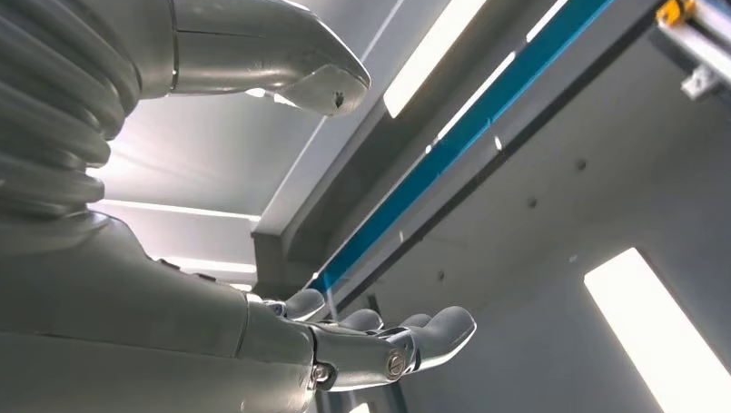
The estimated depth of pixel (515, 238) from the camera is 182.3 centimetres.
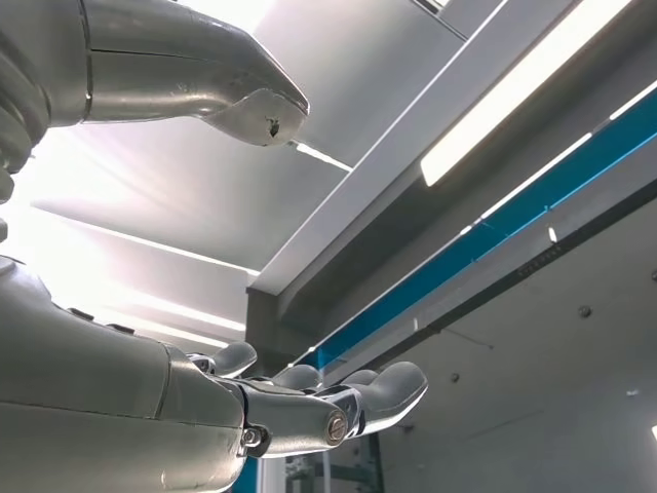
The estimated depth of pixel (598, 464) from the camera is 149.1 centimetres.
